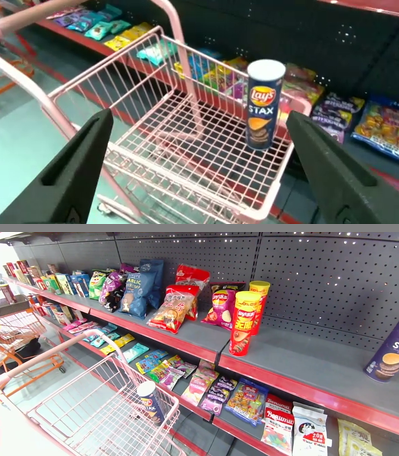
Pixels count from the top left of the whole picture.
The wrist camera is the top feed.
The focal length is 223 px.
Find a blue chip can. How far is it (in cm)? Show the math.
Position in the image: (263, 103)
Endpoints: (247, 102), (278, 107)
Apparent span = √((278 − 247)² + (107 − 102)²) = 31 px
Actual span ≈ 6.4 cm
Distance = focal length × actual span ÷ apparent span = 223 × 6.4 ÷ 31 = 46.0 cm
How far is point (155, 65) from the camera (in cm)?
93.4
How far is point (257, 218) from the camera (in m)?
0.329
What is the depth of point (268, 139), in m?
0.511
